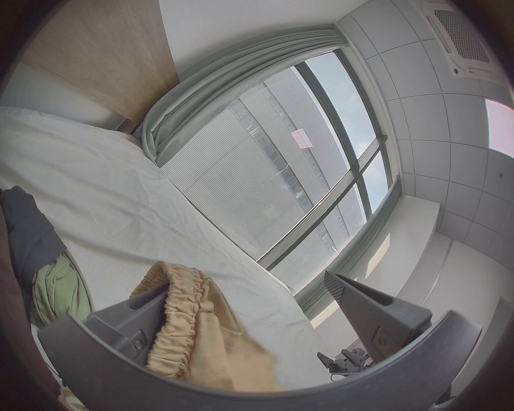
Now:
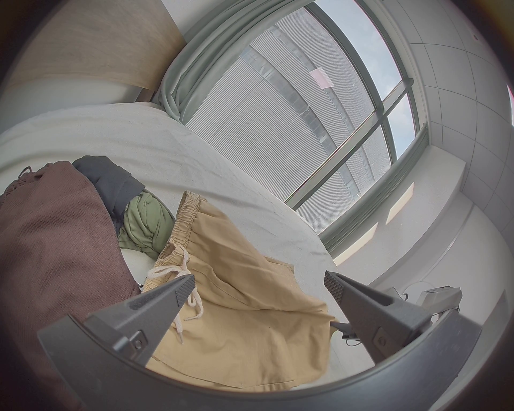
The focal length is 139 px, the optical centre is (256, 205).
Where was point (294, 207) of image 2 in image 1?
[269, 267]
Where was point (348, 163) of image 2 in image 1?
[324, 221]
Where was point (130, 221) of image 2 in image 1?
moved
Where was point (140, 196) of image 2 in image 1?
[53, 265]
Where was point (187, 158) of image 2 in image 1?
[145, 208]
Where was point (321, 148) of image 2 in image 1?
[297, 203]
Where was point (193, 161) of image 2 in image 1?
[151, 214]
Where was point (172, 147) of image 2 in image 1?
[131, 191]
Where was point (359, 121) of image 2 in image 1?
[335, 180]
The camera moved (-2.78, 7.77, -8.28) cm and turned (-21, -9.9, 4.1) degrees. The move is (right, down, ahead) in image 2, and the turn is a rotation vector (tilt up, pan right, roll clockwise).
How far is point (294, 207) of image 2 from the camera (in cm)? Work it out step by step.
Match in image 1: (269, 267)
Lens distortion: small
Without the rotation = (269, 267) rotated by (21, 9.9, -4.1) degrees = (294, 211)
Shift in y = 211 - 207 = 4 px, too small to triangulate
Depth ≈ 150.2 cm
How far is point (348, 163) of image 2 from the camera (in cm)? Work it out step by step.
Match in image 1: (324, 221)
Lens distortion: too large to triangulate
Depth ≈ 135.4 cm
